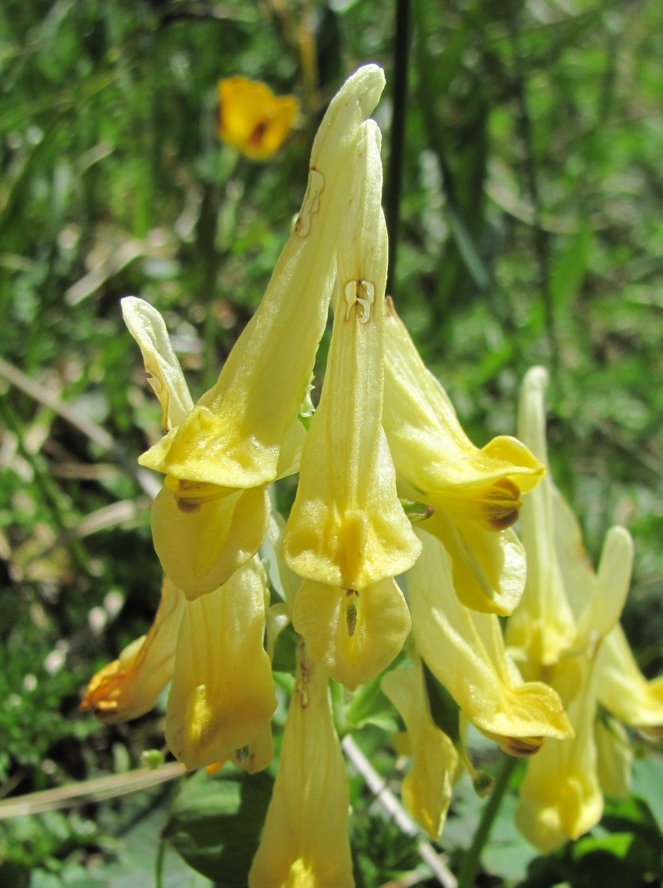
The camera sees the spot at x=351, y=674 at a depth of 62 millimetres.
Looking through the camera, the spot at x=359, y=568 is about 62 millimetres away.
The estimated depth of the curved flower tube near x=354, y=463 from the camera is 64 millimetres.
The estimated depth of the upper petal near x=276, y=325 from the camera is 66 millimetres.
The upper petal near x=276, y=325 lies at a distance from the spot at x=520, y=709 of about 23 millimetres.
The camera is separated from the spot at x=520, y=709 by 68 millimetres.
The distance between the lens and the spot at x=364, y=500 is 64 millimetres.
